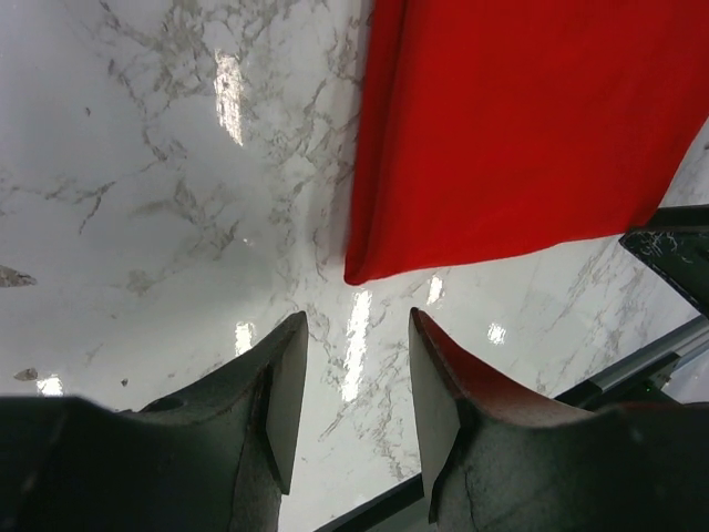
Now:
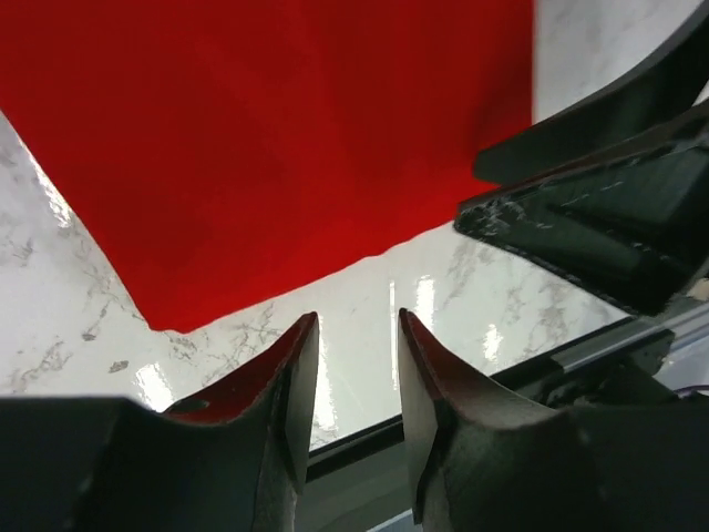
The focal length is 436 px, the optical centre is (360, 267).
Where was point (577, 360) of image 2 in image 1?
[611, 382]
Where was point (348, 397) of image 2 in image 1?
hidden
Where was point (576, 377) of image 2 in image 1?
[610, 398]
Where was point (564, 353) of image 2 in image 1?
[606, 374]
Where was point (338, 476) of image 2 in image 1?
[412, 507]
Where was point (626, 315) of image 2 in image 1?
[655, 339]
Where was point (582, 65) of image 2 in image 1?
out of view
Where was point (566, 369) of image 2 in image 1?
[603, 390]
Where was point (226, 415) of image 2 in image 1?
on the gripper
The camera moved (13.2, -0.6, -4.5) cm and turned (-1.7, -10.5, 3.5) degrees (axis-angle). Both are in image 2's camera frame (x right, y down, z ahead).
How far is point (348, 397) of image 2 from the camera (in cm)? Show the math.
In image 1: hidden, so can't triangulate
Estimated depth ≈ 33.1 cm
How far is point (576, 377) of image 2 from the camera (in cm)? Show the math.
In image 1: (610, 398)
Lens distortion: small
Without the rotation = (610, 398) rotated by (1.7, 10.5, -3.5) degrees = (736, 381)
Shift in x = 736 - 576 = 160 px
Pixels from centre = 736 - 360 = 376 px
Depth = (focal length × move right - pixels from centre × move ahead) / shift = (436 × 13.2 - 376 × (-4.5)) / 160 = (5755.2 - (-1692)) / 160 = 7447.2 / 160 = 46.5 cm
